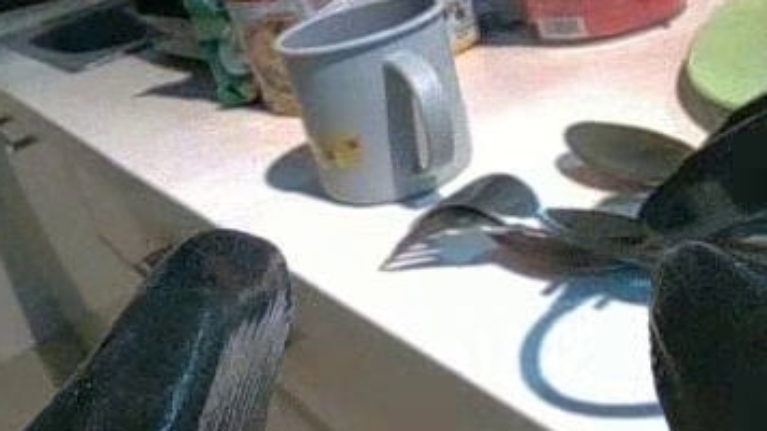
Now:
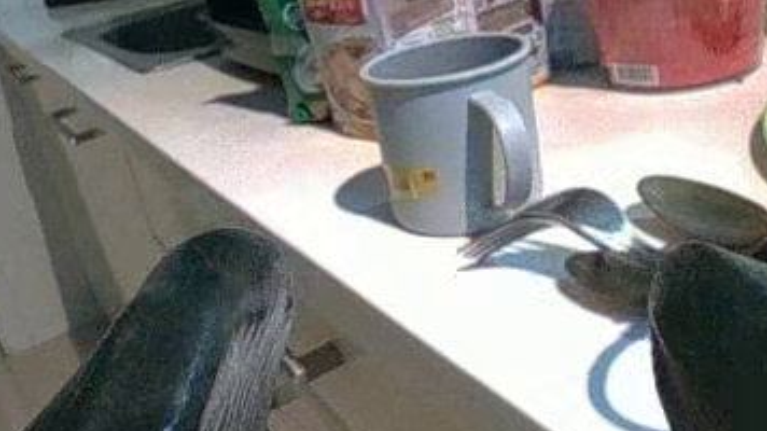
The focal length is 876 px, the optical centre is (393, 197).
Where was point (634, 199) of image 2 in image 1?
[561, 149]
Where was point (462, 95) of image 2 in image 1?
[377, 58]
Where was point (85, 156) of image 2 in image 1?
[27, 164]
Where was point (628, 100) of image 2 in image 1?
[556, 54]
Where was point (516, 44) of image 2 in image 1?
[430, 1]
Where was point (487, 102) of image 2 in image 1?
[403, 62]
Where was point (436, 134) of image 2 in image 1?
[355, 100]
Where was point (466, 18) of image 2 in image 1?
out of view
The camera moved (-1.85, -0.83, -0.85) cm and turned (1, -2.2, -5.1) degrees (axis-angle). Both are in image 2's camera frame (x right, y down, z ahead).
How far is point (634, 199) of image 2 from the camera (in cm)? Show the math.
Match in image 1: (561, 149)
Lens distortion: small
Without the rotation = (561, 149) rotated by (-1, 2.2, 5.1) degrees = (599, 181)
Disparity in x = 599 - 634 = -35 px
Pixels from centre = 599 - 393 = 206 px
Depth = (focal length * move right - pixels from centre * move ahead) / disparity = (876 * (-1.85) - 206 * (-0.85)) / (-35) = (-1620.6 - (-175.1)) / (-35) = -1445.5 / (-35) = 41.3 cm
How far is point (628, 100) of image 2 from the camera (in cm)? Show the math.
Match in image 1: (556, 54)
Lens distortion: small
Without the rotation = (556, 54) rotated by (-1, 2.2, 5.1) degrees = (602, 85)
Disparity in x = 602 - 628 = -26 px
Pixels from centre = 602 - 393 = 209 px
Depth = (focal length * move right - pixels from centre * move ahead) / disparity = (876 * (-1.85) - 209 * (-0.85)) / (-26) = (-1620.6 - (-177.65)) / (-26) = -1442.95 / (-26) = 55.5 cm
